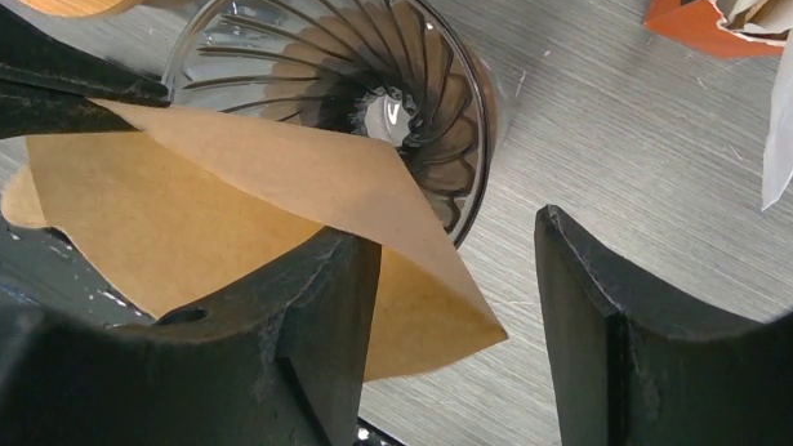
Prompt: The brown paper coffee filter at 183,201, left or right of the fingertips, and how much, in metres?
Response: left: 0.076 m

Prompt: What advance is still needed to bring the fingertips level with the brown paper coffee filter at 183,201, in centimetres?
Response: 0.6 cm

